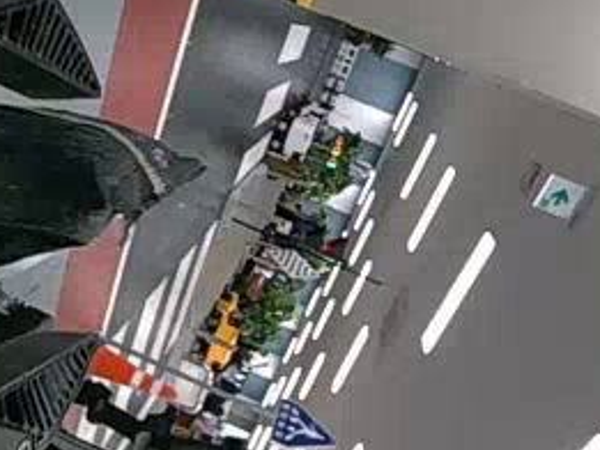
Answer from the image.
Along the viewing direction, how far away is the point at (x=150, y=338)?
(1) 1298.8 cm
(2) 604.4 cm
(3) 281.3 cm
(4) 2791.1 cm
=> 2
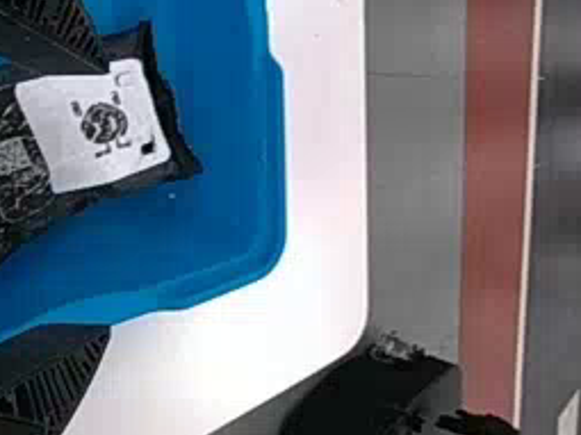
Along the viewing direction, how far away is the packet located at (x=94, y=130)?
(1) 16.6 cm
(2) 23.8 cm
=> 2
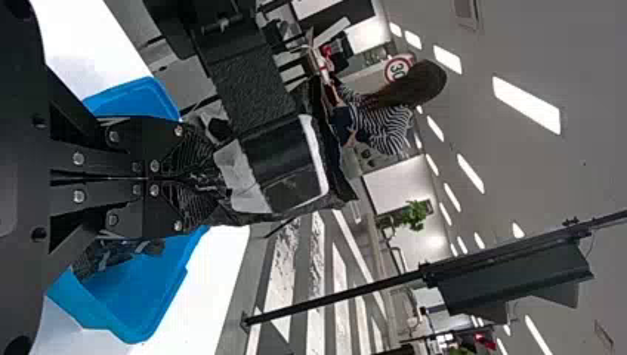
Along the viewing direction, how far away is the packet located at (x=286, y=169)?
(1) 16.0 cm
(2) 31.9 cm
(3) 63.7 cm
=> 1
